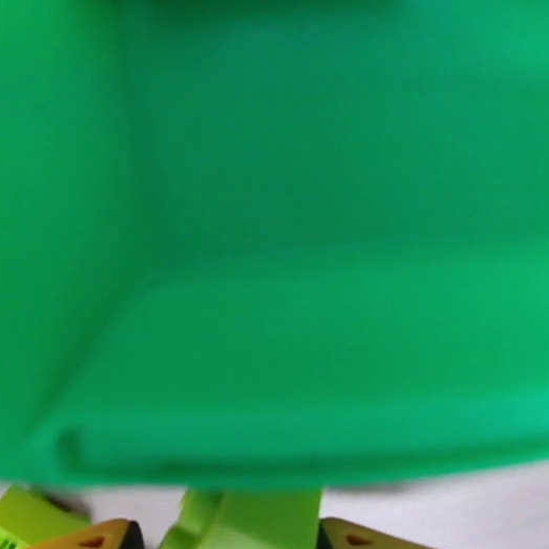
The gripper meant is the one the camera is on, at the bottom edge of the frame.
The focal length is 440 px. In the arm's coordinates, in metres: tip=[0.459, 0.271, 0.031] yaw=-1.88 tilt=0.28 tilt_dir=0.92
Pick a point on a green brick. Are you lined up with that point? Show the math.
Green brick: pixel (249, 547)
Where the gripper would land: (241, 540)
Error right in the picture ≈ 0.006 m
Error up in the picture ≈ 0.019 m
Picture right, in the arm's axes = (cos(yaw), sin(yaw)) = (cos(-1.88), sin(-1.88)) = (-0.304, -0.953)
Picture up, in the arm's axes = (-sin(yaw), cos(yaw)) = (0.953, -0.304)
Move = error right · picture right + error up · picture up = 0.006 · (-0.304, -0.953) + 0.019 · (0.953, -0.304) = (0.016, -0.011) m
New position = tip + move = (0.459, 0.271) + (0.016, -0.011) = (0.475, 0.260) m
Distance to move = √(0.016² + (-0.011)²) = 0.019 m
Lined up (within 0.02 m)? 0.019 < 0.02, so yes
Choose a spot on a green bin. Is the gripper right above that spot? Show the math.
Green bin: pixel (235, 209)
Where the gripper would land: (241, 540)
Error right in the picture ≈ -0.003 m
Error up in the picture ≈ 0.069 m
Picture right, in the arm's axes = (cos(yaw), sin(yaw)) = (cos(-1.88), sin(-1.88)) = (-0.304, -0.953)
Picture up, in the arm's axes = (-sin(yaw), cos(yaw)) = (0.953, -0.304)
Move = error right · picture right + error up · picture up = -0.003 · (-0.304, -0.953) + 0.069 · (0.953, -0.304) = (0.067, -0.018) m
New position = tip + move = (0.459, 0.271) + (0.067, -0.018) = (0.526, 0.253) m
Distance to move = √(0.067² + (-0.018)²) = 0.069 m
Lined up (within 0.02 m)? 0.069 ≥ 0.02, so no
